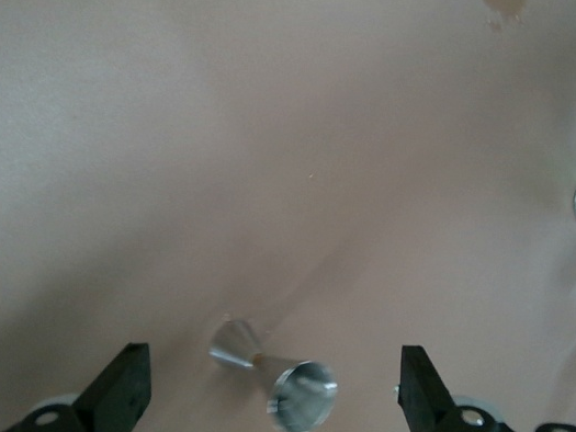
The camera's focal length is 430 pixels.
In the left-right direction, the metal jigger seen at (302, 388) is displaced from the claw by 0.009 meters to the right.
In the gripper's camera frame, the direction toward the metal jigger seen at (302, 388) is down.
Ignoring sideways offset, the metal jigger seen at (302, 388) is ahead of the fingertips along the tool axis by 0.127 meters.
